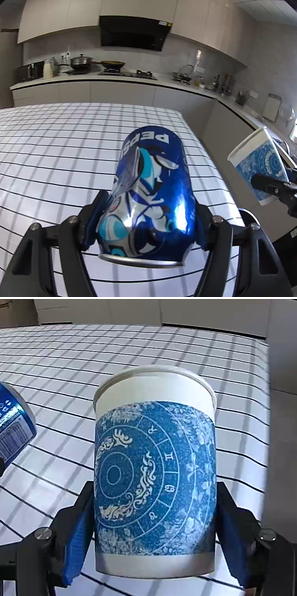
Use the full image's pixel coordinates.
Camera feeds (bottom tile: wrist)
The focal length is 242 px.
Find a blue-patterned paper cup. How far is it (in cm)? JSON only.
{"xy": [155, 468], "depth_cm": 9.0}
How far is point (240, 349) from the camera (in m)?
0.47
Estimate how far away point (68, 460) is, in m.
0.30
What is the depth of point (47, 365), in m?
0.49
